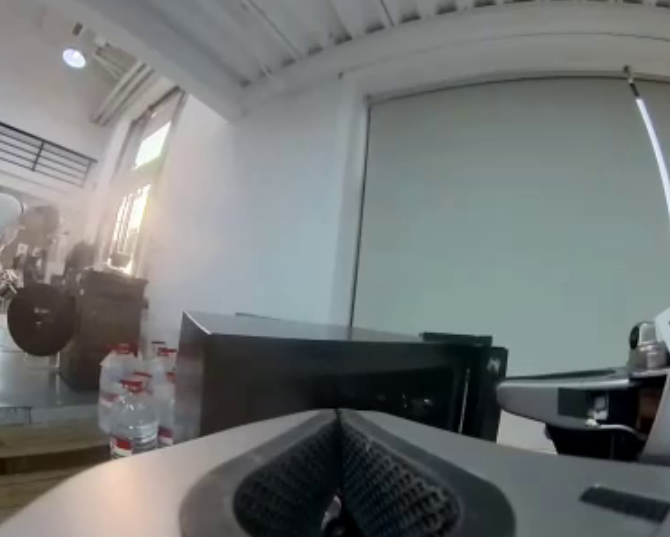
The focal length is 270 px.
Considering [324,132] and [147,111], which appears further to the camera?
[147,111]

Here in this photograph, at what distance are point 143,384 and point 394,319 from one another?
148.9 cm

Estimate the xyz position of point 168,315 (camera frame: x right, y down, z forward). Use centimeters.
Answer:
(-160.6, 44.4, 239.7)

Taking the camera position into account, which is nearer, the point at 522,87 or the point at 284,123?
the point at 522,87

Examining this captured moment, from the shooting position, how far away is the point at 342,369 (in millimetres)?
280

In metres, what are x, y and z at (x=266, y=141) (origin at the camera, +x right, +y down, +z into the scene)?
(-0.561, -1.038, 2.109)

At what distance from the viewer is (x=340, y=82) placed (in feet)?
6.11

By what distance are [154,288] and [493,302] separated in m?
3.07

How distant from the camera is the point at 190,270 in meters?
2.31

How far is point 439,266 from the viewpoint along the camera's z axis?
1.51 meters

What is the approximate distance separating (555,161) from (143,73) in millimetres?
6671

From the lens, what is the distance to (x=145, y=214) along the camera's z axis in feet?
12.63

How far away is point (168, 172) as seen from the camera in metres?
2.94

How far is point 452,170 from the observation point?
5.133ft

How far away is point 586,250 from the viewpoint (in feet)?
3.71

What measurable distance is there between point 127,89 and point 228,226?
17.968ft

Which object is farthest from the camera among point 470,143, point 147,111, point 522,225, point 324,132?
point 147,111
